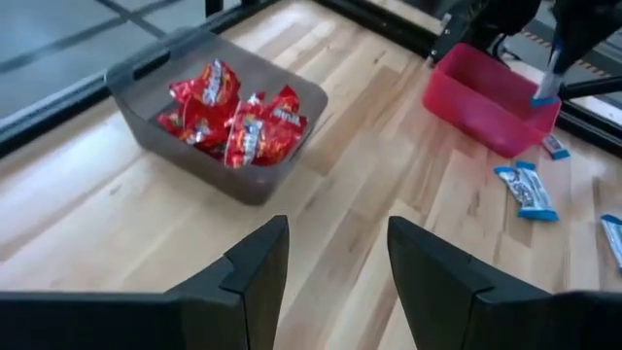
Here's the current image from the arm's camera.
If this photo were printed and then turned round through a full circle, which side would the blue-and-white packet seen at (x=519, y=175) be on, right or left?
right

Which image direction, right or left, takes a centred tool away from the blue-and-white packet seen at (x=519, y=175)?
left

